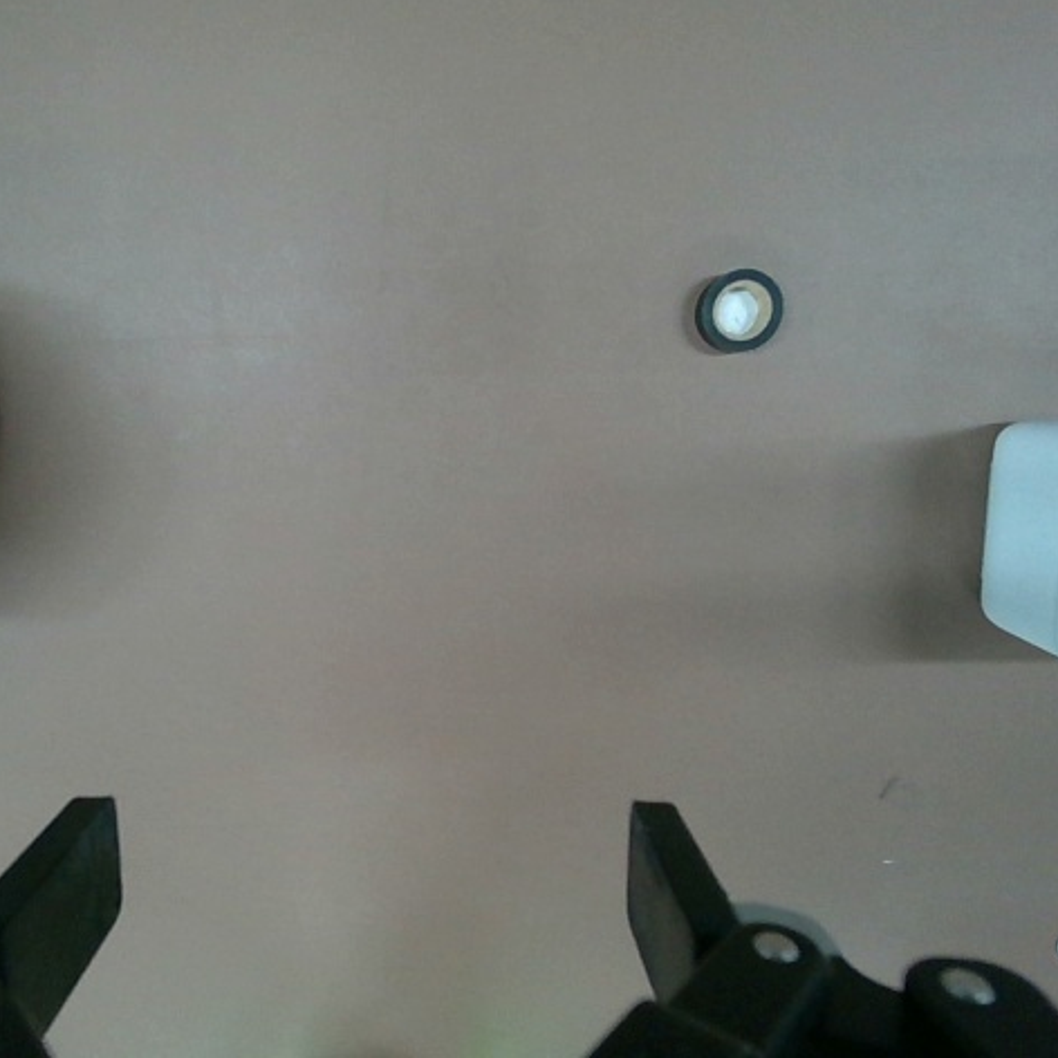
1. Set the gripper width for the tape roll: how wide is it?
0.057m
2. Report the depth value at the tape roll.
0.574m
